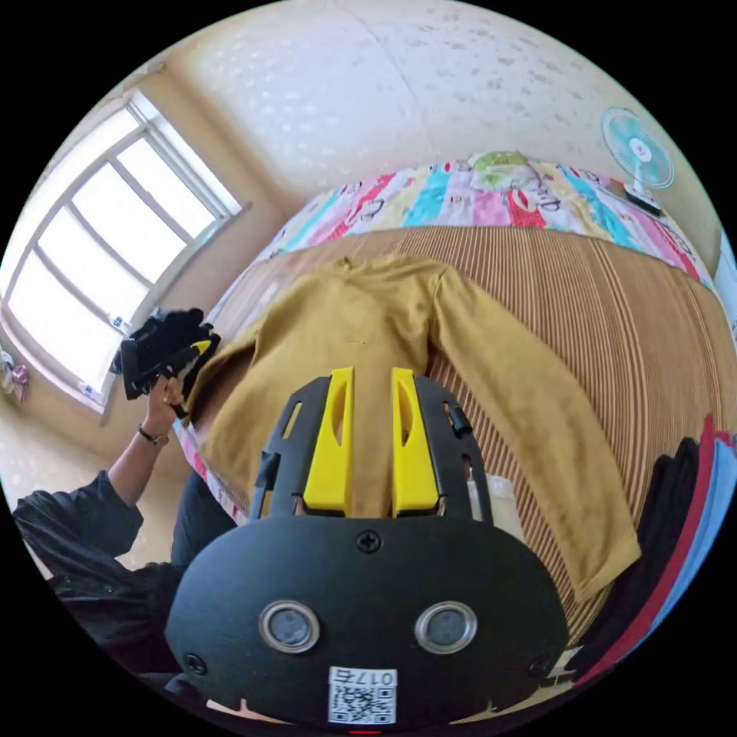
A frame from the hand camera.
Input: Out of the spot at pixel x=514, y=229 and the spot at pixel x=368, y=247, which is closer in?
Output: the spot at pixel x=514, y=229
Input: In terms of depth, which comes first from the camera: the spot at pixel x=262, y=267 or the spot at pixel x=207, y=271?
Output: the spot at pixel x=262, y=267
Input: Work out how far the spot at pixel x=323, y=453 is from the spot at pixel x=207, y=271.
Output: 176.8 cm
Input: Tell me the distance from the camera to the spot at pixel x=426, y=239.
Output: 49.6 cm
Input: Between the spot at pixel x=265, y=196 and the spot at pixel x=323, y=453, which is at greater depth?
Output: the spot at pixel x=265, y=196
